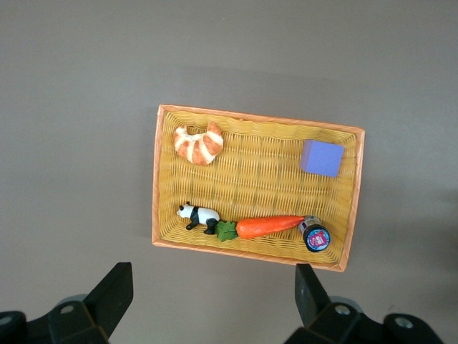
[INFO] the croissant vert. offset from the gripper axis, wrist cam: 8.0 cm up.
[INFO] required fingertip move to reach the basket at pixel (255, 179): 6.1 cm right, 1.5 cm up, 43.6 cm forward.
[INFO] the croissant along-axis offset from the fingertips: 39.5 cm.
[INFO] left/right shift for the croissant: 5.4 cm left.
